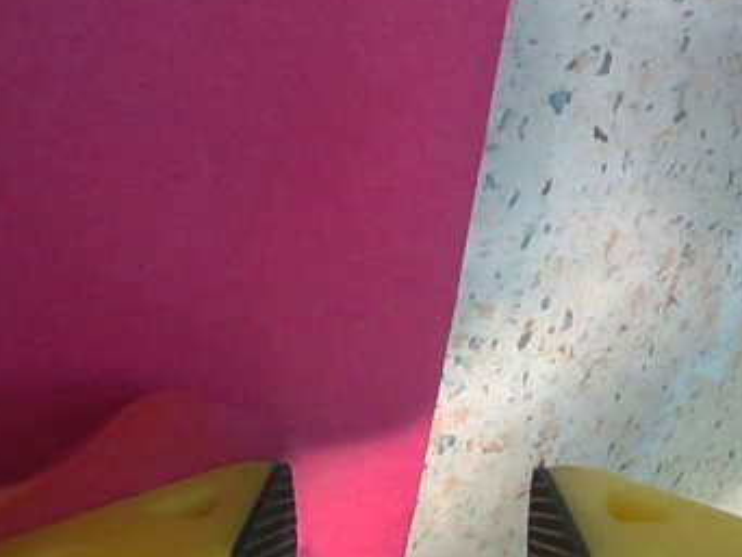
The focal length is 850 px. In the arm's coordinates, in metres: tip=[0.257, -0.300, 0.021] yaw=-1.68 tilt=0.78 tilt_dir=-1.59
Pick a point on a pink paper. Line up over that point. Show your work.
Pink paper: pixel (98, 124)
Going straight down, the gripper lands at: (350, 458)
Gap right in the picture ≈ -0.024 m
Gap up in the picture ≈ 0.047 m
Picture right, in the arm's axes = (cos(yaw), sin(yaw)) = (cos(-1.68), sin(-1.68)) = (-0.109, -0.994)
Picture up, in the arm's axes = (-sin(yaw), cos(yaw)) = (0.994, -0.109)
Move = gap right × picture right + gap up × picture up = -0.024 × (-0.109, -0.994) + 0.047 × (0.994, -0.109) = (0.049, 0.019) m
Goal = tip + move = (0.257, -0.300) + (0.049, 0.019) = (0.306, -0.281) m
Distance to move = √(0.049² + 0.019²) = 0.053 m
Already lined up (within 0.02 m)? 0.053 ≥ 0.02, so no
